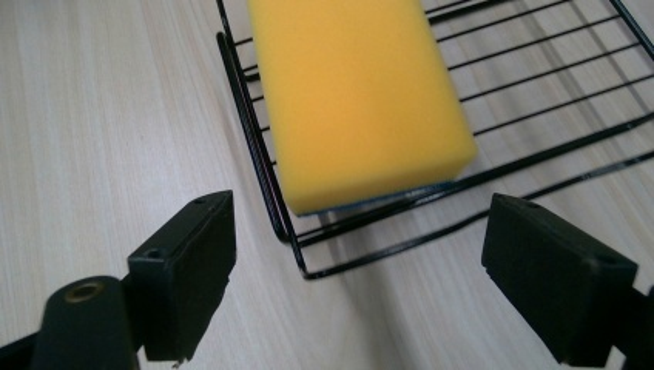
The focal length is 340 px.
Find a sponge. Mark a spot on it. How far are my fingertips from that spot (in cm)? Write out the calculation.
Where the fingertips would meet: pixel (353, 204), depth ≈ 11.2 cm
Sponge: pixel (355, 96), depth ≈ 12.2 cm
Ahead = object depth - fingertip depth = 12.2 - 11.2 = 1.0 cm
Right of the fingertips ≈ 0.2 cm
Down from the fingertips ≈ -3.9 cm
Straight-line distance = sqrt(ahead^2 + right^2 + down^2) = sqrt(1.0^2 + 0.2^2 + (-3.9)^2) = 4.0 cm
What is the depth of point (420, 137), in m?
0.12
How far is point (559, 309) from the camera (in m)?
0.07
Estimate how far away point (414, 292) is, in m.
0.17
